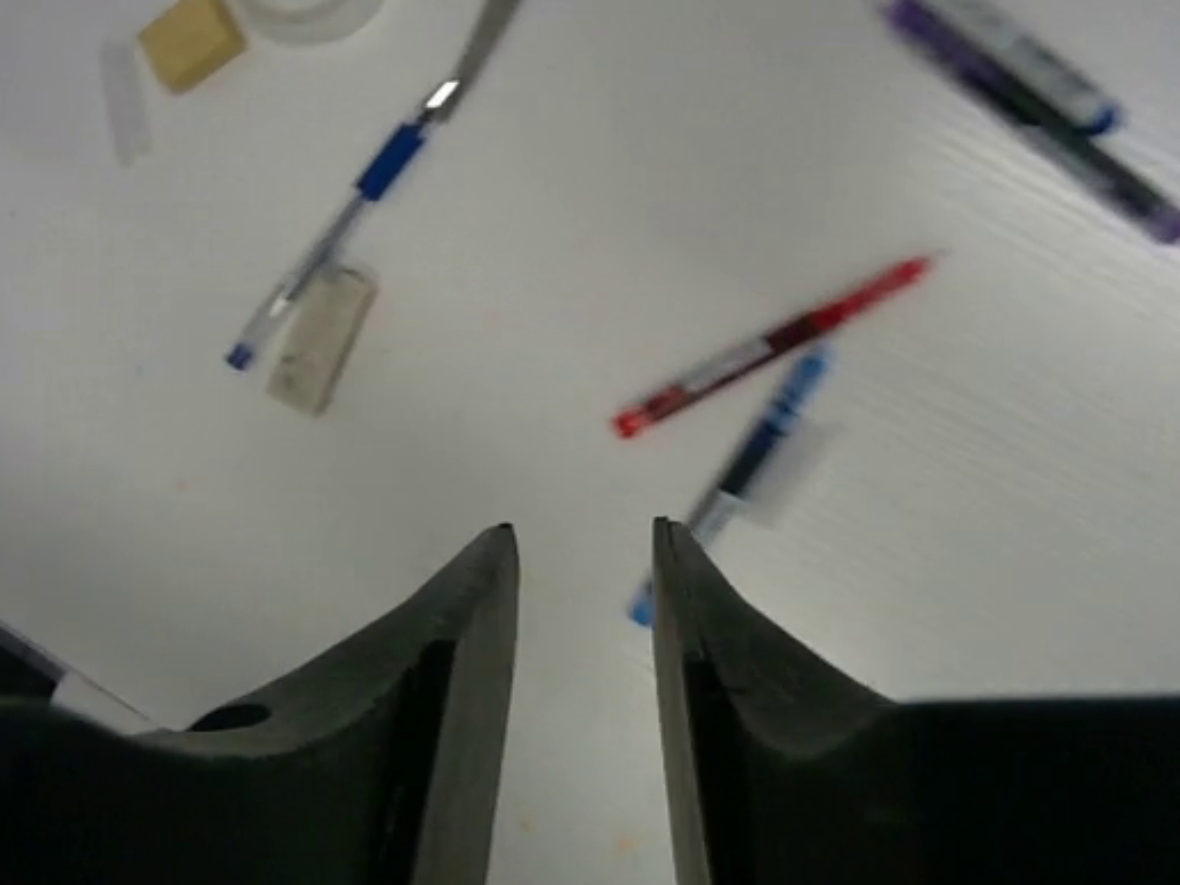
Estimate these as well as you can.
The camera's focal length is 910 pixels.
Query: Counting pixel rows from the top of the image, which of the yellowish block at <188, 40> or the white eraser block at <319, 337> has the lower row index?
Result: the yellowish block
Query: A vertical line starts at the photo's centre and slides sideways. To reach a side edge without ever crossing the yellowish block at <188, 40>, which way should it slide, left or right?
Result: right
